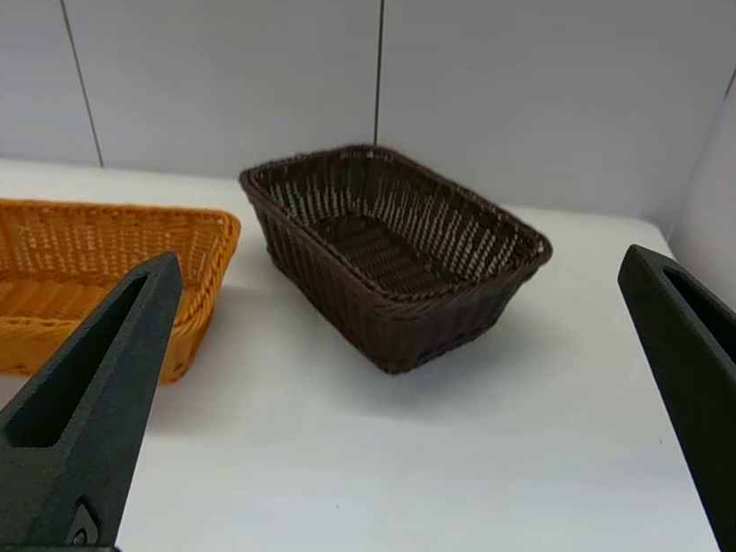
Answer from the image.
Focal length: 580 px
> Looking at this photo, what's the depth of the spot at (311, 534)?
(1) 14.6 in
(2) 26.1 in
1
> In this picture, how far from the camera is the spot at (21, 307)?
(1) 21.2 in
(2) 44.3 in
1
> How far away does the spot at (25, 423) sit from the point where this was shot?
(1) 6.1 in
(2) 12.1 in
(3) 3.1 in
3
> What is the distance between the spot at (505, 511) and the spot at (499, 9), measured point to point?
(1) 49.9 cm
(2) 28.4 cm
1
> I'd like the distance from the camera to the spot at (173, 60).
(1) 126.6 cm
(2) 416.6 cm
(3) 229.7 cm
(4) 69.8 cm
4
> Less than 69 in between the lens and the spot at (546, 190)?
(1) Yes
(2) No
1
